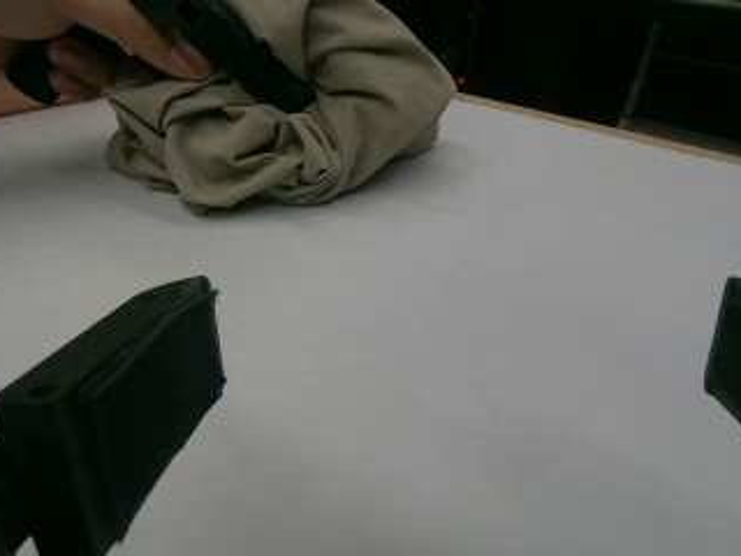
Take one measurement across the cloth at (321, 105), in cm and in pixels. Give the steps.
Physical span ≈ 17.6 cm
Edges: (112, 105), (445, 105)
Apparent span = 445 - 112 = 333 px
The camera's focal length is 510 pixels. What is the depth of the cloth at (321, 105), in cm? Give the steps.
Depth = focal length × physical span / apparent span = 510 × 17.6 / 333 = 27.0 cm
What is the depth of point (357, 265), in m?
0.231
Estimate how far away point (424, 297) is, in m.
0.216
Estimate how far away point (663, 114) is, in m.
1.438
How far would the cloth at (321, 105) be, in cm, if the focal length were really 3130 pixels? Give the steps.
Depth = focal length × physical span / apparent span = 3130 × 17.6 / 333 = 165.4 cm
